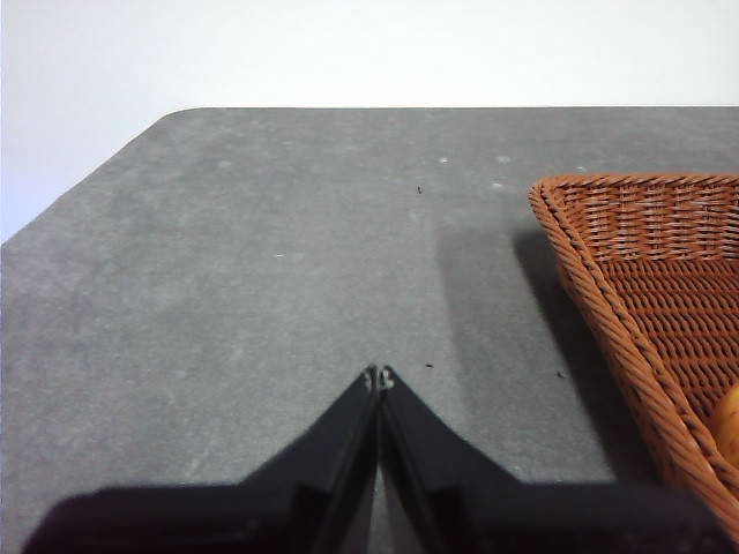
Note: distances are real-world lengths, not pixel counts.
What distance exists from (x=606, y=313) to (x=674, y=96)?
0.63 m

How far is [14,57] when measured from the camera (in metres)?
0.69

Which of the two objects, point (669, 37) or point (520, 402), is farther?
point (669, 37)

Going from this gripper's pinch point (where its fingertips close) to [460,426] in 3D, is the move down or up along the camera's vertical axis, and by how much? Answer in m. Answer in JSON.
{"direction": "down", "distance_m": 0.048}

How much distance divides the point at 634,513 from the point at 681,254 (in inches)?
14.89

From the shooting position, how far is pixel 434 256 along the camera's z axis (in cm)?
40.0

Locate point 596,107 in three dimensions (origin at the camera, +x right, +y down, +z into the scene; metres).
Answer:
(0.297, -0.232, 0.718)

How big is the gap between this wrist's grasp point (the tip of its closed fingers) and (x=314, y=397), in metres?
0.16

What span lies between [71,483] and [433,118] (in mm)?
582

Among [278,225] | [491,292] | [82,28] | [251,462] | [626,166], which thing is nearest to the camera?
[251,462]

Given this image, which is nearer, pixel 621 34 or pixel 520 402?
pixel 520 402

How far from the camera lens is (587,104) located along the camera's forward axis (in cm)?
73.0

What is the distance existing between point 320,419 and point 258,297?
267 millimetres

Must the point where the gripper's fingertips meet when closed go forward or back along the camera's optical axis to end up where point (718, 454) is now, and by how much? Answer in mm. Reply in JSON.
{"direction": "forward", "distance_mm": 47}

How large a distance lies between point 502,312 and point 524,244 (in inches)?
3.73

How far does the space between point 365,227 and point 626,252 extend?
200mm

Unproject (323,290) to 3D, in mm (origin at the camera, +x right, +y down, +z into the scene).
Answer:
(-38, 9, 364)

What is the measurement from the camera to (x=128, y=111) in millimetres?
726

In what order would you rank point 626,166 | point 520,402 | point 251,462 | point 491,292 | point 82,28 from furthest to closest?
point 82,28, point 626,166, point 491,292, point 520,402, point 251,462

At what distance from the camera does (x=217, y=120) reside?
0.69 metres

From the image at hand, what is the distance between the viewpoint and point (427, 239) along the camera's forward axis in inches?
16.64

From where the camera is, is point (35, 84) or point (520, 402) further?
point (35, 84)

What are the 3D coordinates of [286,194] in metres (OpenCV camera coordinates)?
(-0.086, -0.079, 0.496)

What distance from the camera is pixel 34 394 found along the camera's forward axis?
0.28 metres

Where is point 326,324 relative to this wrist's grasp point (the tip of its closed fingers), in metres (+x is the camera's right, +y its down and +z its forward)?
(-0.033, 0.003, 0.199)

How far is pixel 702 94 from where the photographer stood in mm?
723

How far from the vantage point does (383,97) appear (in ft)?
2.37
